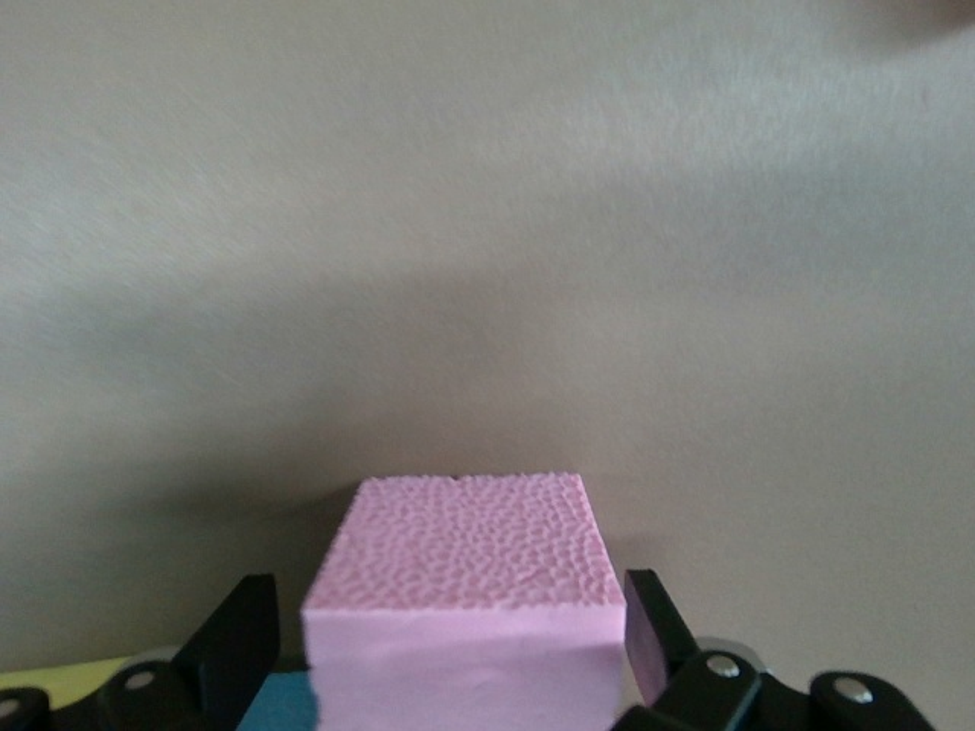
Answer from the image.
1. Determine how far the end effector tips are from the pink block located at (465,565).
5 centimeters.
